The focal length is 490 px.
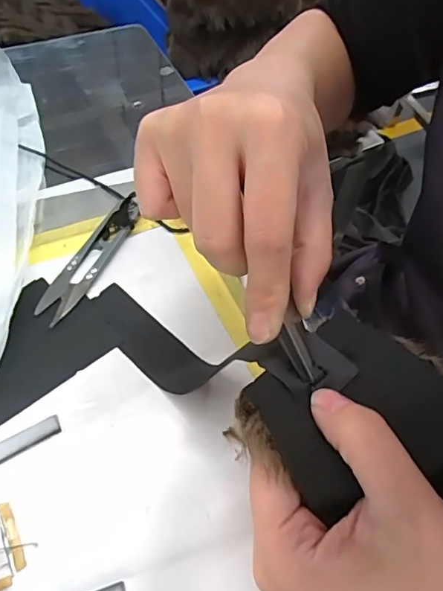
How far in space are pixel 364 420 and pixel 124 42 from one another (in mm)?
434

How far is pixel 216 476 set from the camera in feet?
0.83

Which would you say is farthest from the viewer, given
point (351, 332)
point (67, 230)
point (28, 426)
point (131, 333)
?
point (67, 230)

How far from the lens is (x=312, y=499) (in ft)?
0.58

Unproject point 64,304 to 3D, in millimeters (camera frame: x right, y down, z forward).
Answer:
(-97, 5, 304)

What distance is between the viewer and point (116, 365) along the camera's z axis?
0.28 meters

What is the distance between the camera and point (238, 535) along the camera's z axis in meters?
0.24

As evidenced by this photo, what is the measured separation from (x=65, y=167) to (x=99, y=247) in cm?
8.5

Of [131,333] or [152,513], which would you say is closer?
[152,513]

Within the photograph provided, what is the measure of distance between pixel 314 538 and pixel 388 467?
0.116 feet

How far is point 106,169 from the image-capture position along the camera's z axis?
37.2cm

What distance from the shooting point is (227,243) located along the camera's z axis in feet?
0.60

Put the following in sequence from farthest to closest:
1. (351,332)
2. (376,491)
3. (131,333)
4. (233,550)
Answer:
(131,333)
(233,550)
(351,332)
(376,491)

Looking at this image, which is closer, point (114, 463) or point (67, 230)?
point (114, 463)

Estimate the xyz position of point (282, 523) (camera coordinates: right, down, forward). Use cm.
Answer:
(2.1, 7.9, 17.2)

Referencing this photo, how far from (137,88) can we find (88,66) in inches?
1.97

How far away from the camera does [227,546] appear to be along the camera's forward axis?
23.5 cm

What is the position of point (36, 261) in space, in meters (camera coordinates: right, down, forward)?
(-0.121, -0.022, 0.318)

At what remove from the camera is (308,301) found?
0.20 m

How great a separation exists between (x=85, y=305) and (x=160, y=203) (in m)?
0.12

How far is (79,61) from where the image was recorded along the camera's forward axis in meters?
0.44

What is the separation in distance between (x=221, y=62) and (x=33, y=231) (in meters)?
0.35

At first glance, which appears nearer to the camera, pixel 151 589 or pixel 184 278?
pixel 151 589
